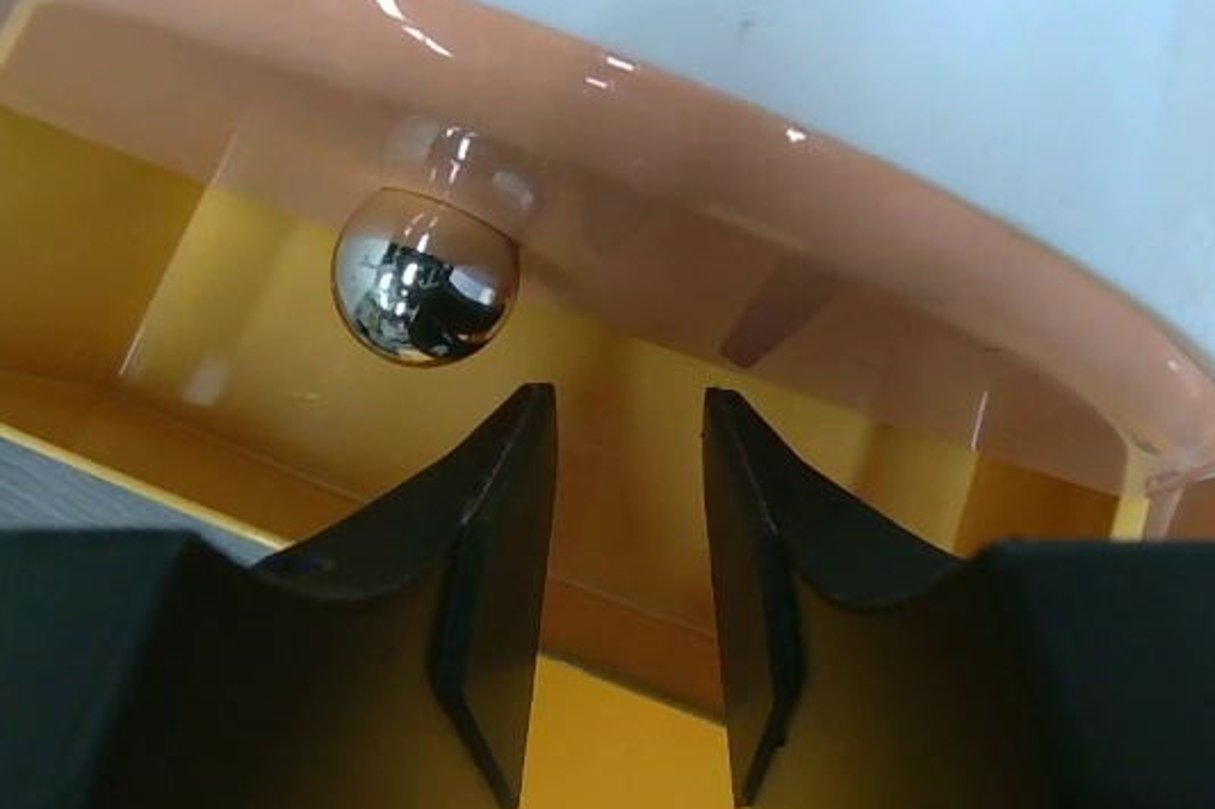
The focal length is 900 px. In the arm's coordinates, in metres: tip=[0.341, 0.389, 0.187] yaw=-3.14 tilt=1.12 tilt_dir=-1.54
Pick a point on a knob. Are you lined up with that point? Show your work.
Knob: pixel (422, 279)
Spot straight below the gripper: (649, 442)
Offset right in the picture ≈ -0.020 m
Offset up in the picture ≈ 0.009 m
Picture right, in the arm's axes = (cos(yaw), sin(yaw)) = (cos(-3.14), sin(-3.14)) = (-1.000, -0.002)
Picture up, in the arm's axes = (-sin(yaw), cos(yaw)) = (0.002, -1.000)
Move = offset right * picture right + offset up * picture up = -0.020 * (-1.000, -0.002) + 0.009 * (0.002, -1.000) = (0.020, -0.009) m
Target = tip + move = (0.341, 0.389) + (0.020, -0.009) = (0.361, 0.380) m
Distance to move = sqrt(0.020^2 + (-0.009)^2) = 0.022 m
Lined up (within 0.02 m)? 0.022 >= 0.02, so no
